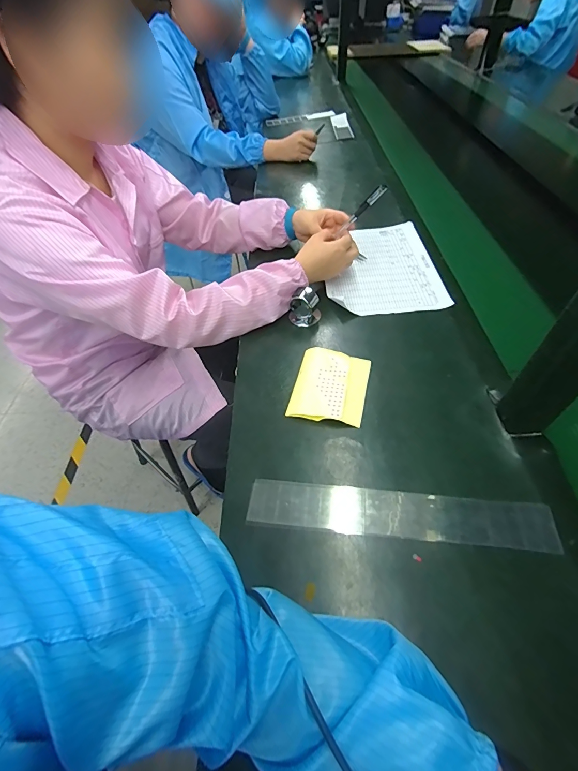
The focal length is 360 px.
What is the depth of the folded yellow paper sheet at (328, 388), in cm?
49.5
